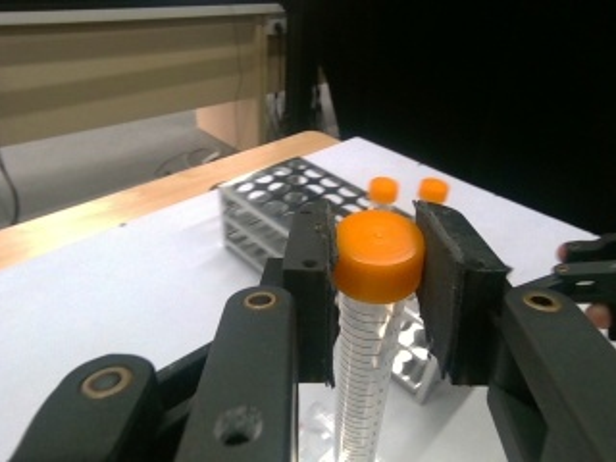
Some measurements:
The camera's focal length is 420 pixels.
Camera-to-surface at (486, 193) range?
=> Somewhere near 555 mm.
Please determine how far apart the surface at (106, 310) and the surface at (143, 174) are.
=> Roughly 1712 mm.
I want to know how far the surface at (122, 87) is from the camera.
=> About 1519 mm from the camera.
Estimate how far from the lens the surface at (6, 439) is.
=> The surface at (6, 439) sits about 267 mm away.
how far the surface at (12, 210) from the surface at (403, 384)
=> I'd say 1726 mm.
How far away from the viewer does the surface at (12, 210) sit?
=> The camera is 1581 mm from the surface at (12, 210).
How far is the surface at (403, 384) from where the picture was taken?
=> Maybe 308 mm.
